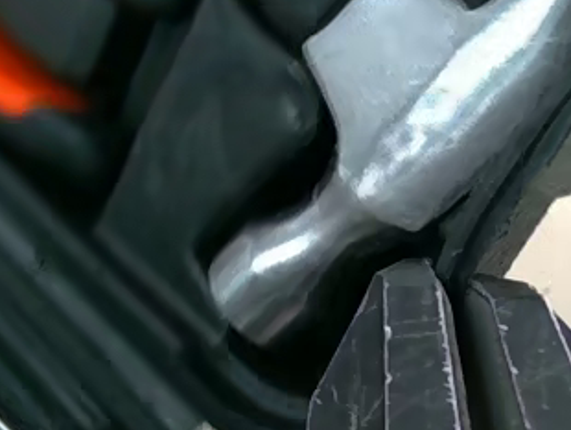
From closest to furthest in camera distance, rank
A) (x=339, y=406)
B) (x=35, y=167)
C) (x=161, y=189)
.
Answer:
(x=339, y=406) < (x=161, y=189) < (x=35, y=167)

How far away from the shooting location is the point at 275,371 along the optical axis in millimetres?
104

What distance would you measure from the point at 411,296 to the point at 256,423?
39 millimetres

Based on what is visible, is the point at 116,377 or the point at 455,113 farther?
the point at 116,377

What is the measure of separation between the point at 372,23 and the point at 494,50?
15mm

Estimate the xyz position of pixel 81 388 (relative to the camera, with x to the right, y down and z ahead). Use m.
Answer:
(-0.029, 0.025, 0.111)

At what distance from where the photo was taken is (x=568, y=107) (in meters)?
0.079

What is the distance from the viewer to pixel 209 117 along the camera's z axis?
0.100 metres

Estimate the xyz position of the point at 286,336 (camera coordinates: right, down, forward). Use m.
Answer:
(0.000, 0.016, 0.100)

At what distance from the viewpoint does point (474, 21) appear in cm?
7.9

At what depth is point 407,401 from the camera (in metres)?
0.059

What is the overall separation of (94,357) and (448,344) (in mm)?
63

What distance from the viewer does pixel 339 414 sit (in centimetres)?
6.1

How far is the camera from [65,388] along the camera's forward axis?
0.366 ft

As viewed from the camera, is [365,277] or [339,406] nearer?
[339,406]

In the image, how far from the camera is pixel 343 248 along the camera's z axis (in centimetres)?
9.3

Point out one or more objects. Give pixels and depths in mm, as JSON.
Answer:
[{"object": "hammer", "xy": [424, 126], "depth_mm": 82}]
